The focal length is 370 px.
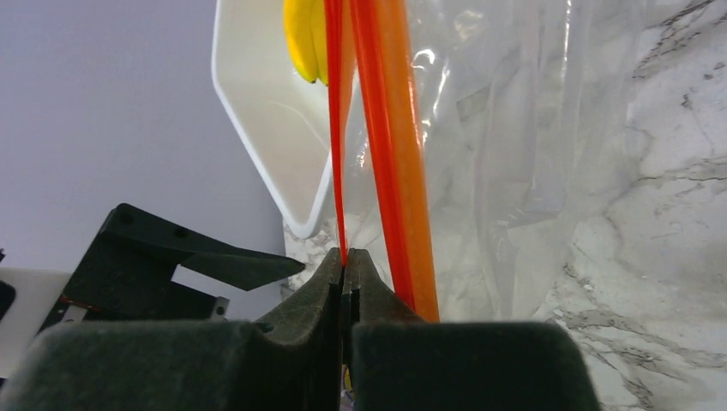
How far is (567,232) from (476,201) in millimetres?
97

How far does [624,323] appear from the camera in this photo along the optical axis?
285 mm

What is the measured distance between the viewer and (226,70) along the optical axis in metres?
0.620

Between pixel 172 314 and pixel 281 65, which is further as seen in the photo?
pixel 281 65

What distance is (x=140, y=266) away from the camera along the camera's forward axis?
22.7 centimetres

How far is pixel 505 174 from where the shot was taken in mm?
358

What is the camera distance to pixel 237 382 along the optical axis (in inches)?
1.20

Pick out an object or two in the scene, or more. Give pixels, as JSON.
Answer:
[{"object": "clear zip-top bag", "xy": [514, 128]}, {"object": "zipper", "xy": [336, 128]}]

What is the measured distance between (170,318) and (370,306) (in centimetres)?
20.8

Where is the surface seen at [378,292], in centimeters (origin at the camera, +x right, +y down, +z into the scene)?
(0.3, 2.2, 9.6)

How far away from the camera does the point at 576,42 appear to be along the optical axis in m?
0.292

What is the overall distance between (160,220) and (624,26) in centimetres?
34.6

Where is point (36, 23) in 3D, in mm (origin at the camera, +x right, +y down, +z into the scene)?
(-550, -308, 614)

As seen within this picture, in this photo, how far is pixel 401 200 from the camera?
101 mm

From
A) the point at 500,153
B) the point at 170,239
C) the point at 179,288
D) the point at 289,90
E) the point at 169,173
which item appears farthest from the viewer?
the point at 169,173

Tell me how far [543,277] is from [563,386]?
13.45 inches

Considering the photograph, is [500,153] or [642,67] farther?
[500,153]

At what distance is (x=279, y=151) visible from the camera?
0.515 metres
